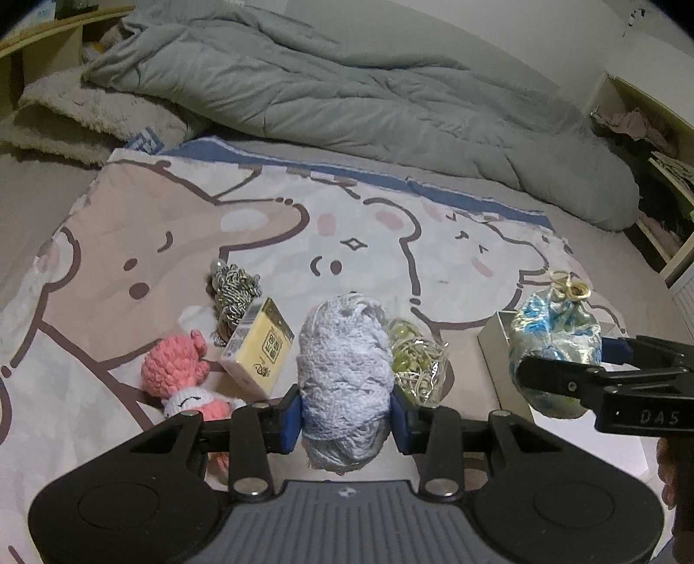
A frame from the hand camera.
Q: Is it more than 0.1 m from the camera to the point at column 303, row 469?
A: yes
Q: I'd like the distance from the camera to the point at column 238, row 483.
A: ~0.061 m
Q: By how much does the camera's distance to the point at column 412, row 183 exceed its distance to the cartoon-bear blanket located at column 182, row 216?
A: ~0.216 m
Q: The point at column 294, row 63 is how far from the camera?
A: ~0.597 m
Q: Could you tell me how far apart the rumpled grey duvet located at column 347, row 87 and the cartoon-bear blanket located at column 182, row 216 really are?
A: ~0.530 m
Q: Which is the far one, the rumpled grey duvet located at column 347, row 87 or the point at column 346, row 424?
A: the rumpled grey duvet located at column 347, row 87
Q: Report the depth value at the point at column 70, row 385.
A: ~0.218 m
